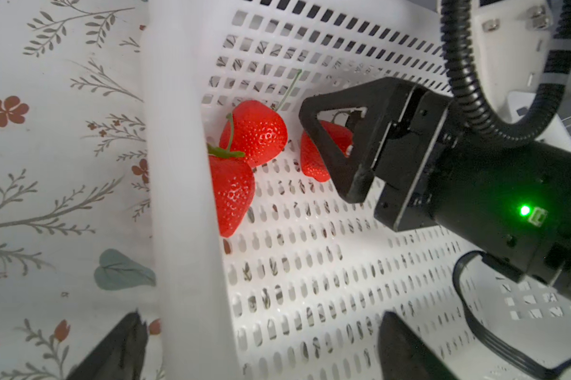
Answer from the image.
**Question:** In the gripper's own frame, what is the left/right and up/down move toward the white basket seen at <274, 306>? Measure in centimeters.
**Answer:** 0.9cm to the right, 7.9cm down.

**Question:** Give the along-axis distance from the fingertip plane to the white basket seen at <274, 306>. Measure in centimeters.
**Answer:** 6.9cm.

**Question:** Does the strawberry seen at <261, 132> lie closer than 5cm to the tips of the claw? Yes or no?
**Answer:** No.

